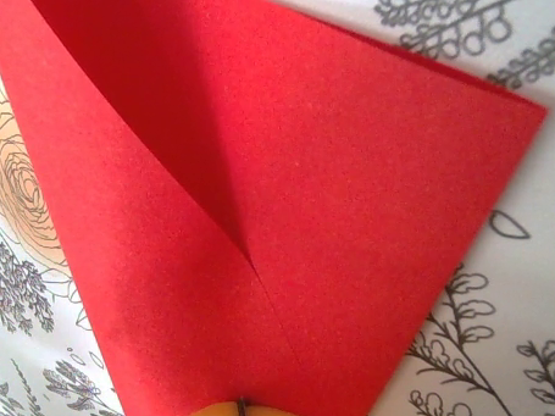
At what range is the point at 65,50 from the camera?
0.249ft

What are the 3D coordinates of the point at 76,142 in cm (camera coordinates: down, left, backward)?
(-1.2, 3.5, -8.2)

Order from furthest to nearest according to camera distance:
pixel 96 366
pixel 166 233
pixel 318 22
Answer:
pixel 96 366 > pixel 166 233 > pixel 318 22

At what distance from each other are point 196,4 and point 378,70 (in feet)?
0.08

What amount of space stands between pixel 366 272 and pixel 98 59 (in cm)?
5.1

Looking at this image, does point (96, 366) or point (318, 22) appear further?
point (96, 366)

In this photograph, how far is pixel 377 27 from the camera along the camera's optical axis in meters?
0.05

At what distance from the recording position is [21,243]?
11.6 centimetres

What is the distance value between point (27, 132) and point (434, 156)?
77 mm

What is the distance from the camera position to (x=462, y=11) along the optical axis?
0.05m

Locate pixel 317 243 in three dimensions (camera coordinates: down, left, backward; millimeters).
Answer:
(5, -5, -64)

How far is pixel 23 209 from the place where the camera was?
0.356 feet

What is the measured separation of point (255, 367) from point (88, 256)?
0.134ft

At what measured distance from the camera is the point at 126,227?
8.2cm

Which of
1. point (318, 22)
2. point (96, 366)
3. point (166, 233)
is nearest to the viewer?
point (318, 22)

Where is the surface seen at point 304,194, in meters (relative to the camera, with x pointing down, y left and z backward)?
(-0.002, -0.003, -0.062)

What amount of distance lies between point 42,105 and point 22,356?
0.327 feet

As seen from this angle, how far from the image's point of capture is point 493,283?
5.5cm

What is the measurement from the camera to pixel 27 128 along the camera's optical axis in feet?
0.30

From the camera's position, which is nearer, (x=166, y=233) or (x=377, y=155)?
(x=377, y=155)

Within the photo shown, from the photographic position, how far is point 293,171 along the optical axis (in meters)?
0.06
